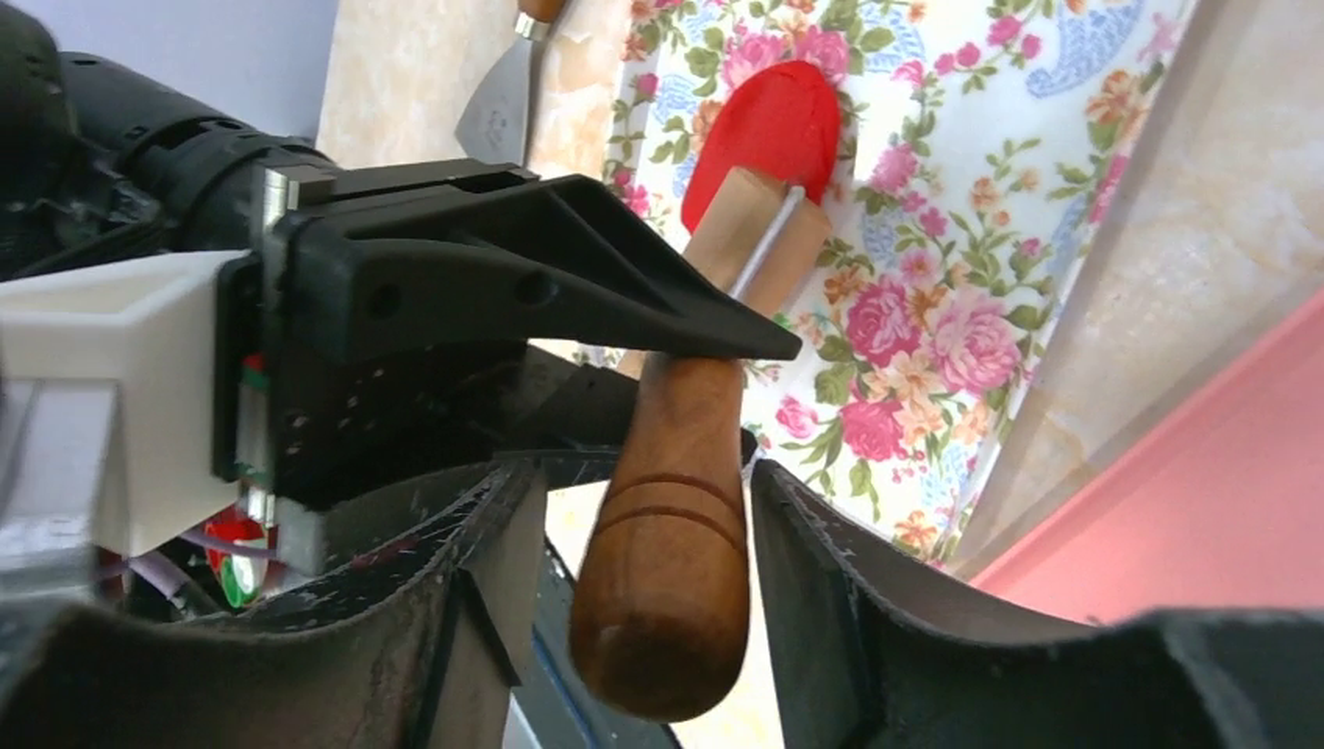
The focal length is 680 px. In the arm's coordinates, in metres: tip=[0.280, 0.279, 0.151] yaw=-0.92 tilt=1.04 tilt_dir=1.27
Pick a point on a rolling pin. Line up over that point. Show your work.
Rolling pin: pixel (659, 609)
Going straight down, the gripper lands at: (644, 472)
Offset right in the image ≈ 0.032 m
Offset up in the image ≈ -0.012 m
Image right, in the arm's axes = (cos(yaw), sin(yaw)) = (cos(-0.92), sin(-0.92)) = (0.606, -0.796)
Image up, in the arm's axes = (-sin(yaw), cos(yaw)) = (0.796, 0.606)
Move = offset right * image right + offset up * image up = 0.032 * (0.606, -0.796) + (-0.012) * (0.796, 0.606) = (0.010, -0.033) m
Goal = tip + move = (0.280, 0.279) + (0.010, -0.033) = (0.290, 0.246) m
Length of the move = sqrt(0.010^2 + (-0.033)^2) = 0.034 m
Lined up before the move (within 0.02 m)? 0.034 >= 0.02, so no
